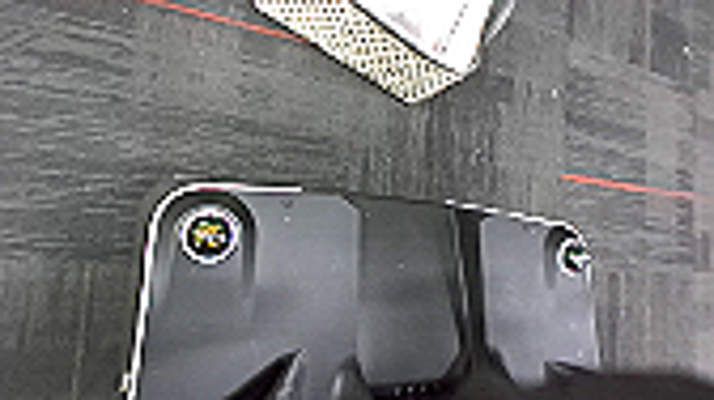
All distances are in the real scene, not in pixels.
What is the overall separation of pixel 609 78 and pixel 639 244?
505mm

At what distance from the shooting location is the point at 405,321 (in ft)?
1.627

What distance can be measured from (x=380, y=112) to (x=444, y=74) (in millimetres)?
163

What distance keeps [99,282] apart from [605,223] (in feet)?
3.999

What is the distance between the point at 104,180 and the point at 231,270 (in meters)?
0.334

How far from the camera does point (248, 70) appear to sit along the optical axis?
68.3cm

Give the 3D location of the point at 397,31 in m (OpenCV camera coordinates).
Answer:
(0.073, -0.289, 0.615)

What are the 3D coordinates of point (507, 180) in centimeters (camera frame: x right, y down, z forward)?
(38.3, -7.3, 93.4)

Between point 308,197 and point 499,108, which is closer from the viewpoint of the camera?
point 308,197

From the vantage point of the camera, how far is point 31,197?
54.4cm

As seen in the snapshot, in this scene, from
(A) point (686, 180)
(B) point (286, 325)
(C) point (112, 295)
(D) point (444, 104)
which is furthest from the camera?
(A) point (686, 180)

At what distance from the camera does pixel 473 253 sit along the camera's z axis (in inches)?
21.25

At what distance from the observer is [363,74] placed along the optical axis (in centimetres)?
76.7

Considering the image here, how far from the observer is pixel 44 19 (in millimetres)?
556

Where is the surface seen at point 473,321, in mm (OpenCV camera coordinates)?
(169, 153, 527)

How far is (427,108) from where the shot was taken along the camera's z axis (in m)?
0.845

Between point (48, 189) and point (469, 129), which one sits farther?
point (469, 129)

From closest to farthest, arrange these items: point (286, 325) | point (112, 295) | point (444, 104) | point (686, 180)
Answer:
point (286, 325)
point (112, 295)
point (444, 104)
point (686, 180)

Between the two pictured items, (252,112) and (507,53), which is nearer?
(252,112)

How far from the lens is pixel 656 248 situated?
118.2 cm

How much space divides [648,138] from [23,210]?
5.099 feet

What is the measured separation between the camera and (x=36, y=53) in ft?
1.809

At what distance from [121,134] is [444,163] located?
62.8 centimetres
